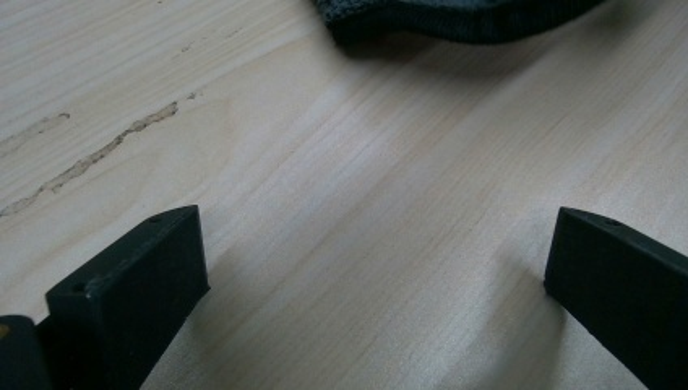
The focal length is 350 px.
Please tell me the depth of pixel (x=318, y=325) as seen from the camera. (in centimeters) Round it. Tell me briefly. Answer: Somewhere near 9 centimetres.
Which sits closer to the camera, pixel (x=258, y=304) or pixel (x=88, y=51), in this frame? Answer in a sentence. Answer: Pixel (x=258, y=304) sits closer.
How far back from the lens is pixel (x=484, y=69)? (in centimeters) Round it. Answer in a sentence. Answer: Its depth is about 13 centimetres.
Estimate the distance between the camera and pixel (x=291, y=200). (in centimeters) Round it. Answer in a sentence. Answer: Its depth is about 11 centimetres.
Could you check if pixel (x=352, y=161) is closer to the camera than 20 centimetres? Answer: yes
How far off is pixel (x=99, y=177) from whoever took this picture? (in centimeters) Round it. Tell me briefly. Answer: Roughly 11 centimetres from the viewpoint.
